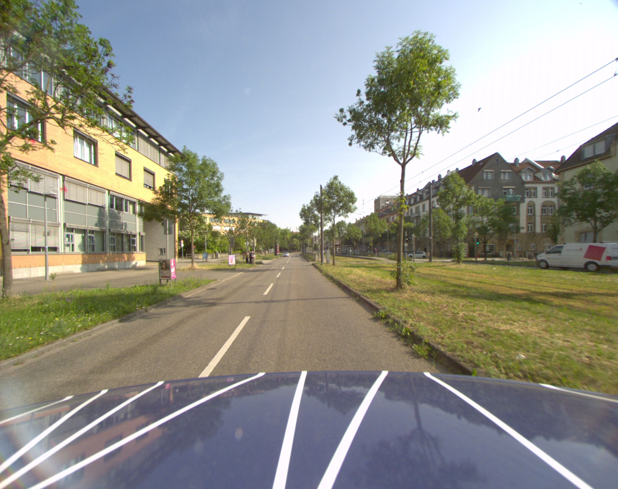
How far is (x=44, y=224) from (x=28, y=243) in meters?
1.40

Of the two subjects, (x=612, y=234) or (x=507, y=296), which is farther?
(x=612, y=234)

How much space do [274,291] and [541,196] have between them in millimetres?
62955

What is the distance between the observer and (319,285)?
1133 cm

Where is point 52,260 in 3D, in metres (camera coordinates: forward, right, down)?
(14.52, -15.96, 1.00)

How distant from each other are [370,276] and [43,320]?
12193 mm

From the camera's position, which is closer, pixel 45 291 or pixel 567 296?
pixel 567 296

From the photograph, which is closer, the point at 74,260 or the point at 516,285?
the point at 516,285

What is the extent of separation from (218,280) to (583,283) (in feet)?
58.6

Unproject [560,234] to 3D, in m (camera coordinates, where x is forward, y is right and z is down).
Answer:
(32.27, 33.23, -1.24)

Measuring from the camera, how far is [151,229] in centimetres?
2981

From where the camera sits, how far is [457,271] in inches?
659

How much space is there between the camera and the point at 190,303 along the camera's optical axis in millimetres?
8272

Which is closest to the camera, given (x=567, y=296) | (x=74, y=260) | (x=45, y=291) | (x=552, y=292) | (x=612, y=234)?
(x=567, y=296)

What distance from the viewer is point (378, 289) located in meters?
8.94

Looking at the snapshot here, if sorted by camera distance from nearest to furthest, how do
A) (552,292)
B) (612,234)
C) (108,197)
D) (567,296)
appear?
(567,296), (552,292), (108,197), (612,234)

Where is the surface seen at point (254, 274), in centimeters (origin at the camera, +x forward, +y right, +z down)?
(1798, -418, 229)

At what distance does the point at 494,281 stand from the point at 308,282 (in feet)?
29.1

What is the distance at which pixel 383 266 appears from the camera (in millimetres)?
21739

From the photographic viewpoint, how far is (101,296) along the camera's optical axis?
28.3 ft

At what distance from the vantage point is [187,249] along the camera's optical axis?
47616 mm

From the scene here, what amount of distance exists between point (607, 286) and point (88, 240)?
95.2 ft

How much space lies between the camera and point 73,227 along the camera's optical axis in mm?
15919
